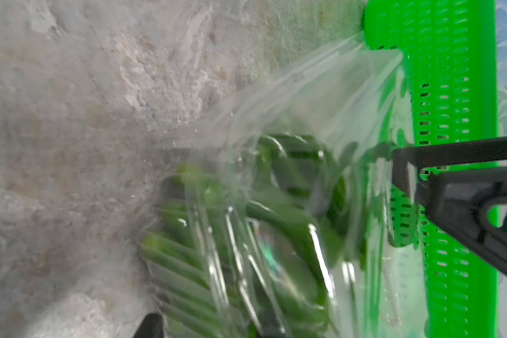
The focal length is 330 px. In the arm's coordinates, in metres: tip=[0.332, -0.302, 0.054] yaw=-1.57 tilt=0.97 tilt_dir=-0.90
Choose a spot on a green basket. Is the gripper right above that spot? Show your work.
Green basket: pixel (430, 16)
Going straight down, the gripper lands at: (129, 290)
Error right in the picture ≈ 0.235 m
Error up in the picture ≈ 0.151 m
Picture right, in the arm's axes = (cos(yaw), sin(yaw)) = (cos(-1.57), sin(-1.57)) = (0.001, -1.000)
Picture up, in the arm's axes = (-sin(yaw), cos(yaw)) = (1.000, 0.001)
Move = error right × picture right + error up × picture up = 0.235 × (0.001, -1.000) + 0.151 × (1.000, 0.001) = (0.151, -0.235) m
Goal = tip + move = (0.332, -0.302) + (0.151, -0.235) = (0.483, -0.537) m
Length of the move = √(0.151² + (-0.235)²) = 0.279 m
Lined up (within 0.02 m)? 0.279 ≥ 0.02, so no
